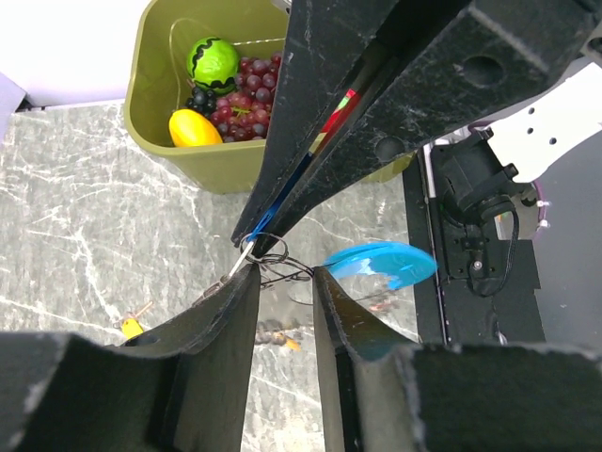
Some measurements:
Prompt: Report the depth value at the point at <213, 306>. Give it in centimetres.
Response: Roughly 9.8 cm.

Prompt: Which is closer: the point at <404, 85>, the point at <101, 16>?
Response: The point at <404, 85>.

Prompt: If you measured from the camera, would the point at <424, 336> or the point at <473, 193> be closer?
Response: It's the point at <473, 193>.

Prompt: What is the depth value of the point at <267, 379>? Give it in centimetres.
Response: I'd estimate 47.7 cm.

